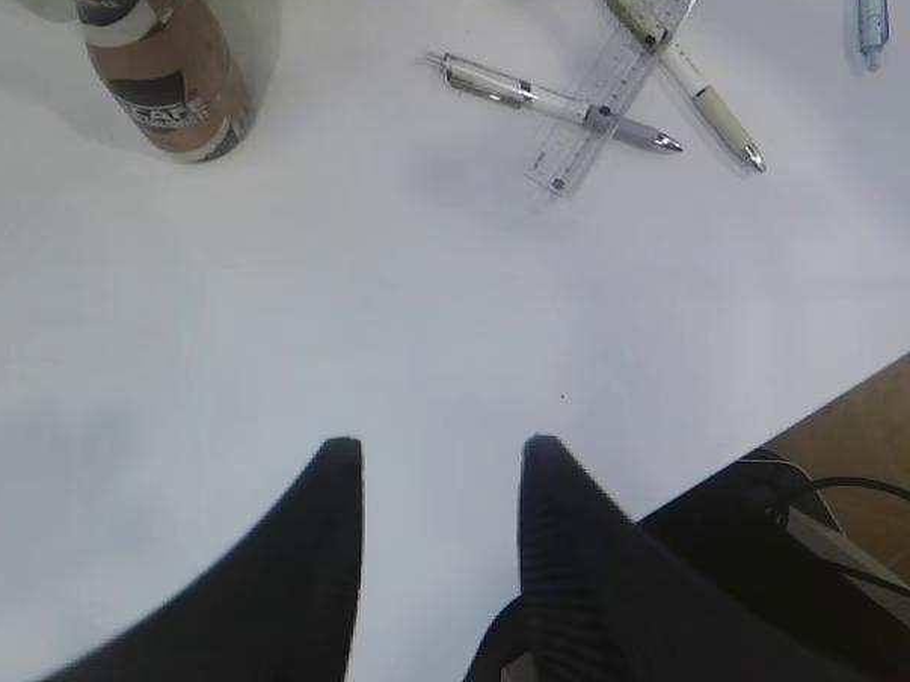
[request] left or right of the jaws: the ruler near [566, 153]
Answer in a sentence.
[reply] With the gripper as reference, the ruler near [566, 153] sits to the right.
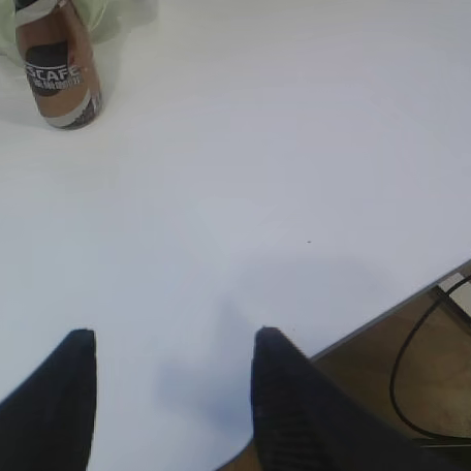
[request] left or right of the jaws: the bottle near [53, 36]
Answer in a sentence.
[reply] With the gripper as reference, the bottle near [53, 36] sits to the left.
